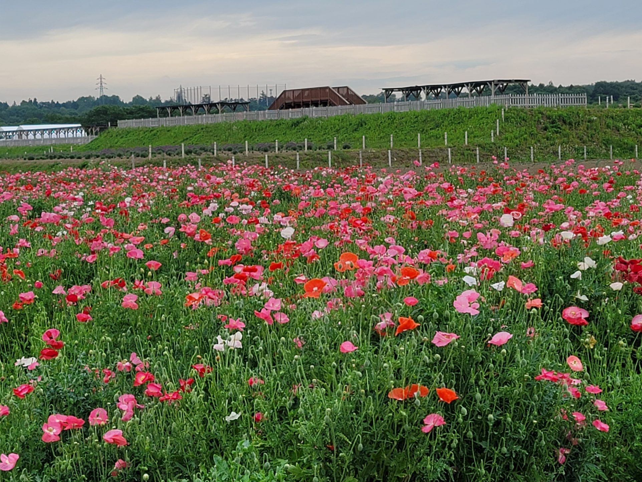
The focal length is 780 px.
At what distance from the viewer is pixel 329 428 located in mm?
3194

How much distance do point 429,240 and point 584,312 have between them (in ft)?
9.86

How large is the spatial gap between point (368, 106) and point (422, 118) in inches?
200

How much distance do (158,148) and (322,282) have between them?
35278 millimetres

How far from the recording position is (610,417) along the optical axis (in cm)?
388

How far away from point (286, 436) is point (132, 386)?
1067 millimetres

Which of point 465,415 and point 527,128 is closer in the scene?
point 465,415

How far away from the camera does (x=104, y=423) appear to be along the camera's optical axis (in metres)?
3.45

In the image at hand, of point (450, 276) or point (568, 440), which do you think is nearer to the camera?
point (568, 440)

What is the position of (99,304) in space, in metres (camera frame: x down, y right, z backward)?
(0.44, -1.54, -5.38)

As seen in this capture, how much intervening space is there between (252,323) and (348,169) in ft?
34.9

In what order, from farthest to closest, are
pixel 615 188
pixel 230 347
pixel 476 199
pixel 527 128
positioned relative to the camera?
pixel 527 128 > pixel 615 188 > pixel 476 199 > pixel 230 347

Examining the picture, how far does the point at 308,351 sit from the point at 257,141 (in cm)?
4177

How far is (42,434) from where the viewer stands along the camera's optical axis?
3522 mm

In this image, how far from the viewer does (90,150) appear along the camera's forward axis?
5230 cm

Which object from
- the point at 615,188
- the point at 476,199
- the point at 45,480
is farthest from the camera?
the point at 615,188

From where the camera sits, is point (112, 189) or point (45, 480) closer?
point (45, 480)

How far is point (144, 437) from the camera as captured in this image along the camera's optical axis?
3.37 m

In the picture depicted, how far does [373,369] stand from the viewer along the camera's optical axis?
3408 millimetres

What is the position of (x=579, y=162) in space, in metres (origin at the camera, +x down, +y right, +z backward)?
(-2.29, 7.50, -23.01)

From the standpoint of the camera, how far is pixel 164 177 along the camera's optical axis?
1345cm

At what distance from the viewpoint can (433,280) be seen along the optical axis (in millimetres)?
4753

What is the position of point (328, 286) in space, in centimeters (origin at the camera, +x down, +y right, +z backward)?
(27, 5, -465)
